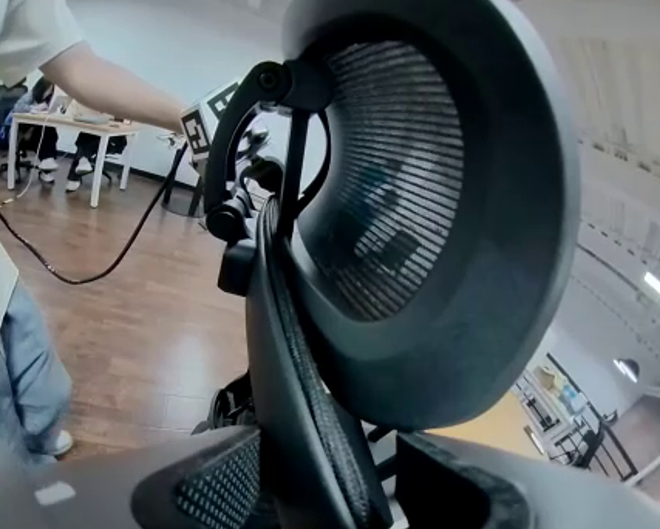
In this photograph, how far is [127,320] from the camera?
108.7cm

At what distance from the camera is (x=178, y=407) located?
0.864 meters

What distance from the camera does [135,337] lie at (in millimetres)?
1032

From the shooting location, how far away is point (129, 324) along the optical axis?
3.537 feet

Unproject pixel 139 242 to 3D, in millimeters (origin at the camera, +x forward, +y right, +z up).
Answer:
(1760, -1660, 263)

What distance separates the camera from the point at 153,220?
2.169 meters

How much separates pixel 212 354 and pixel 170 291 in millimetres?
619

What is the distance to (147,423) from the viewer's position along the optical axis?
71.9 cm

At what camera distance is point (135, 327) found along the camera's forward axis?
1085mm

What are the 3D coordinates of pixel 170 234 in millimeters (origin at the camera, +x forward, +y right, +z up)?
(2113, -1577, 353)

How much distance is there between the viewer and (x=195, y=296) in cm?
158.7

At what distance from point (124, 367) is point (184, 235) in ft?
5.432

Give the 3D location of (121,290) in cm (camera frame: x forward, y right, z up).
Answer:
(123.5, -136.5, -10.6)

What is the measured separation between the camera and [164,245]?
1919mm
